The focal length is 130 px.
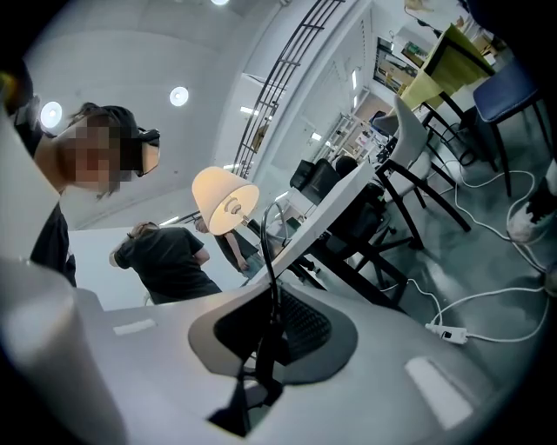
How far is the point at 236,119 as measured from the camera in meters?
3.913

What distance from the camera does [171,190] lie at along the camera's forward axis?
14.480 ft

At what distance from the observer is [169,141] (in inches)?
117.76

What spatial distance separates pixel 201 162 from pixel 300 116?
390.1 centimetres

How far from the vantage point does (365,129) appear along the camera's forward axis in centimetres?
213.6

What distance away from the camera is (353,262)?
128.5 centimetres

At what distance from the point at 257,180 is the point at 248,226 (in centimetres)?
372.7

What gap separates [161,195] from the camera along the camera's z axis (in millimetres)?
4134

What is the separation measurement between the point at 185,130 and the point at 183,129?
9.4 cm

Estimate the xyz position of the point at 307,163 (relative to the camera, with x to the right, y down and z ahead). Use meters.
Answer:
(0.300, -0.533, 1.174)

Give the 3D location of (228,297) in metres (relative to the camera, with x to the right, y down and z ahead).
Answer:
(-0.031, 0.051, 0.075)

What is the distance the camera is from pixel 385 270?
56.7cm

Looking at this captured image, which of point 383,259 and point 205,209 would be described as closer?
point 205,209

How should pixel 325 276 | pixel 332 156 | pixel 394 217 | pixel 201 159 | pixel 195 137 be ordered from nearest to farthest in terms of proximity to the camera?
pixel 394 217
pixel 325 276
pixel 332 156
pixel 195 137
pixel 201 159

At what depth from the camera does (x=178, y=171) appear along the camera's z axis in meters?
4.101

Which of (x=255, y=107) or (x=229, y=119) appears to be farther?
(x=229, y=119)

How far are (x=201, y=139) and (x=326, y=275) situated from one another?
523.7cm

